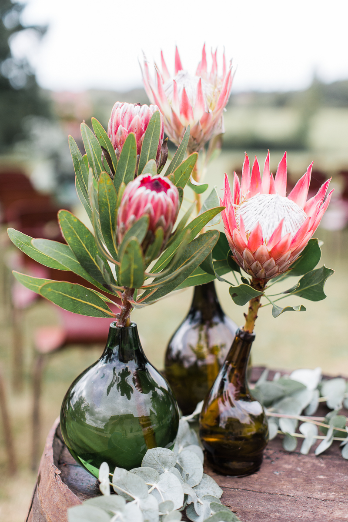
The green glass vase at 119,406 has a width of 4.9 inches.
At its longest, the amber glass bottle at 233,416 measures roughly 6.8 inches.
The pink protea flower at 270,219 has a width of 5.4 inches.
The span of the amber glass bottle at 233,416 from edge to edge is 3.1 inches.
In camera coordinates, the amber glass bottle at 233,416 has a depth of 27.7 inches.
